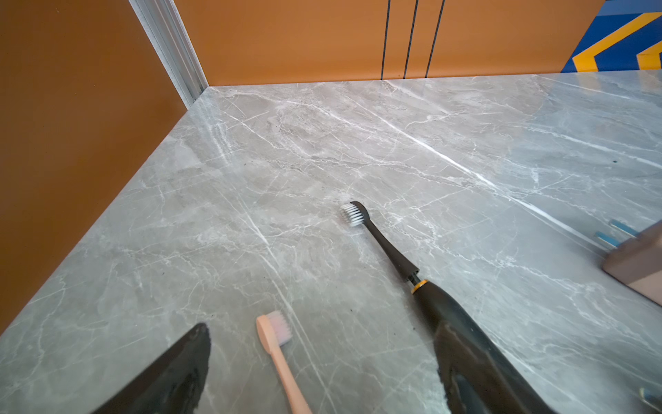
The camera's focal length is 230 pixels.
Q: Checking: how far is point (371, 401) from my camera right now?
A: 0.131 m
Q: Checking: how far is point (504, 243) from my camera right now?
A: 0.183 m
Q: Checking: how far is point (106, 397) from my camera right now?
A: 0.144 m
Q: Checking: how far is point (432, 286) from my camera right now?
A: 0.149 m
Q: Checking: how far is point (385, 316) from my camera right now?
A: 0.158 m
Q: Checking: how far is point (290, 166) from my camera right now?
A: 0.261 m
